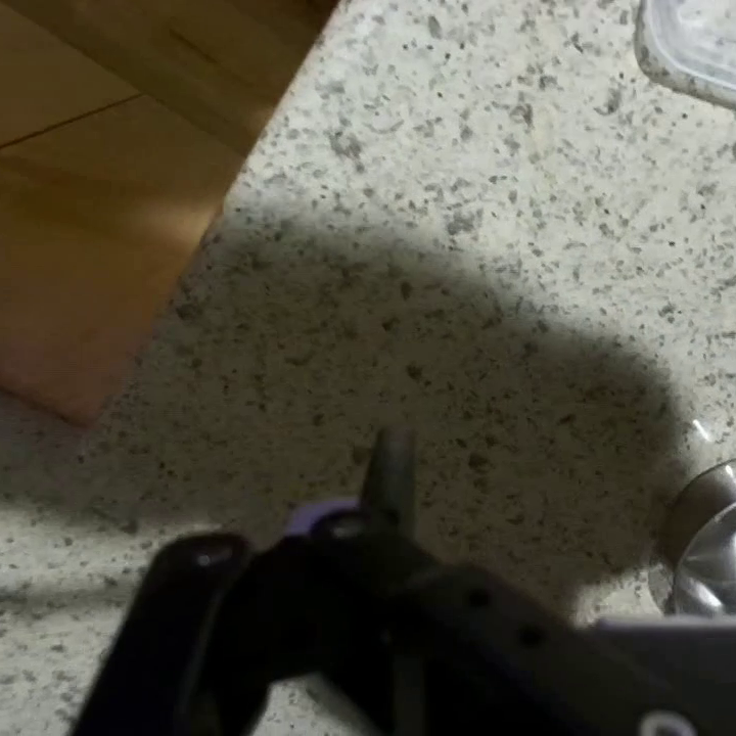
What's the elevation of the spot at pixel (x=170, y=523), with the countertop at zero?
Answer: ~0 centimeters
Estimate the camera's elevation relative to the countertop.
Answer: ~32 centimeters
